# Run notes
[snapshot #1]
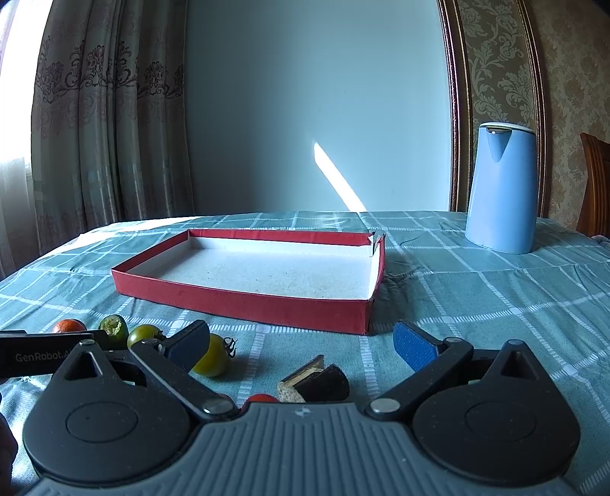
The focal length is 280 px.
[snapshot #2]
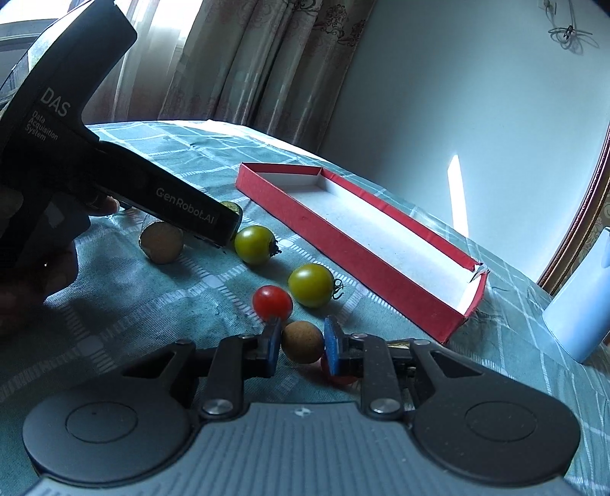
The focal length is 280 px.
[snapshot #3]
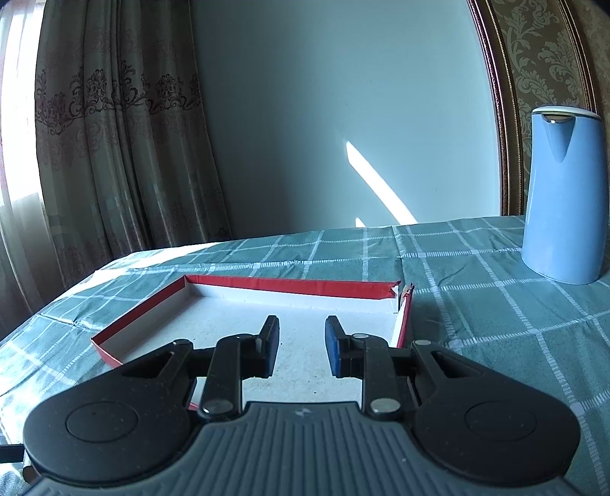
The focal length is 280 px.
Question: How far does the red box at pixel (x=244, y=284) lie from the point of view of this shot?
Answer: 369 mm.

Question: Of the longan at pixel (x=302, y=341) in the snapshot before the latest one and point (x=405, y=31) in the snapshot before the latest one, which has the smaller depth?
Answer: The longan at pixel (x=302, y=341) in the snapshot before the latest one.

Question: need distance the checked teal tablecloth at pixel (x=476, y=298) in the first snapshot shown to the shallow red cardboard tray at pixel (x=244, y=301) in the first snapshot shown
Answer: 255 mm.

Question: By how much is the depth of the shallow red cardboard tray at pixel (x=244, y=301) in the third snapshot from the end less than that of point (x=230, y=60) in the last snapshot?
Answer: 816 mm.

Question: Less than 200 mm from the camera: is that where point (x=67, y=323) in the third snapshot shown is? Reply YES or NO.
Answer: NO.

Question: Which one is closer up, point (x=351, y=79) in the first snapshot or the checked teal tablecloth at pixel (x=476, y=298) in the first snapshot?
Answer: The checked teal tablecloth at pixel (x=476, y=298) in the first snapshot.

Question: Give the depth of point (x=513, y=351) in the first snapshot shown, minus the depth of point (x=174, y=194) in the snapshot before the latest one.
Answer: -51 mm.

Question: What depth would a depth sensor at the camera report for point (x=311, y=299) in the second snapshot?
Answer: 206 mm.

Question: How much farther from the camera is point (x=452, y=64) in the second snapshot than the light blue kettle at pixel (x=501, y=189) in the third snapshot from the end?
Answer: 509 mm.

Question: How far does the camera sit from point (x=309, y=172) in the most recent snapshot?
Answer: 1133 mm.

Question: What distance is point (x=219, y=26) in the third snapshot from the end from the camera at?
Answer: 1053 mm.

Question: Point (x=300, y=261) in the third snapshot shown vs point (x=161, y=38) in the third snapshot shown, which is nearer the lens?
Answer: Point (x=300, y=261) in the third snapshot shown.

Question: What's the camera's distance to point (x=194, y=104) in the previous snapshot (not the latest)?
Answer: 928 mm.

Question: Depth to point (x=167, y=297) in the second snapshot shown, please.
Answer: 171 mm.

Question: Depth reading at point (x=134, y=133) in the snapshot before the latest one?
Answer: 443 mm.

